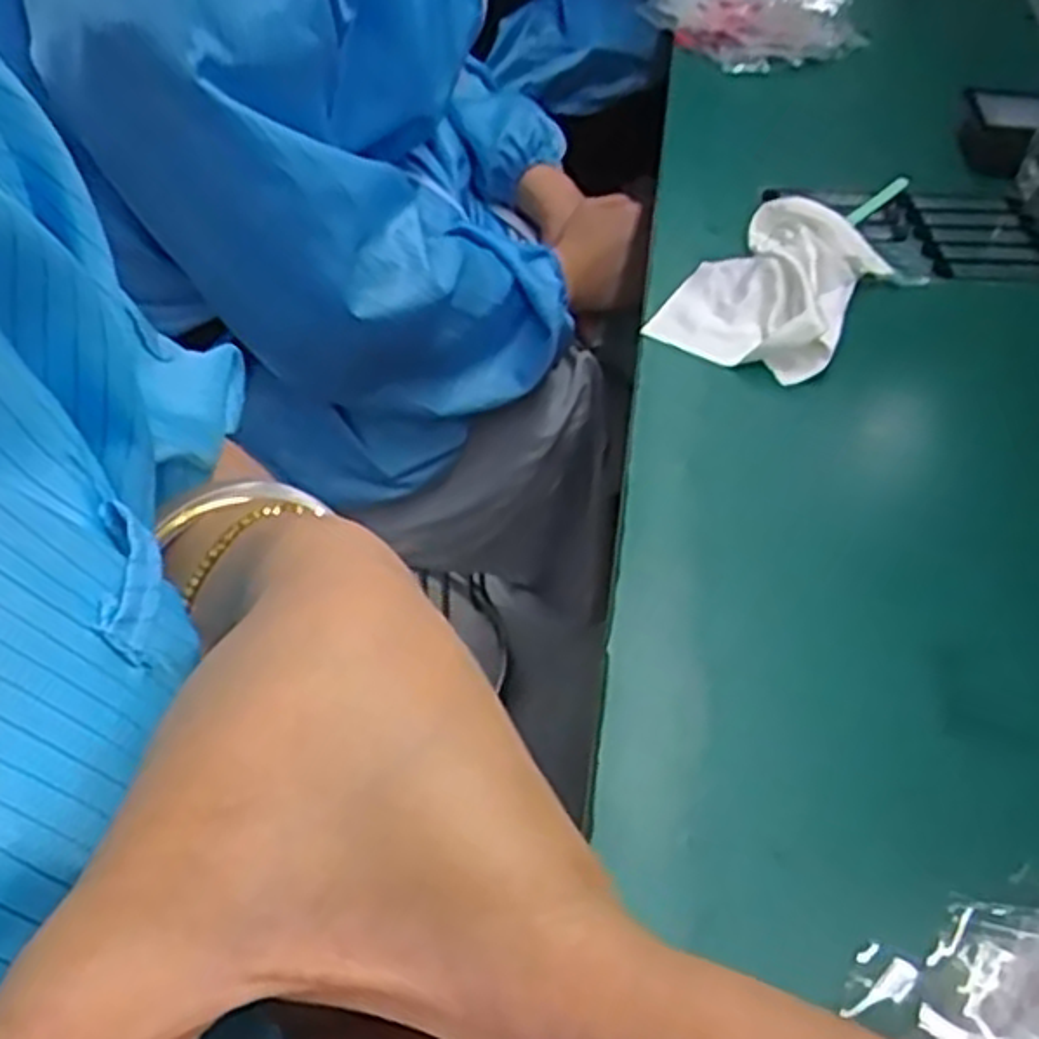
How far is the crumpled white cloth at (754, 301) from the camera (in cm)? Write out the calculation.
Edges: (846, 219), (714, 364)
Real span ≈ 10.5 cm
Span in pixels = √((846 − 714)² + (364 − 219)²) = 196 px
Focal length ≈ 1050 px
Depth = focal length × real span ÷ span in pixels = 1050 × 10.5 ÷ 196 = 56.2 cm
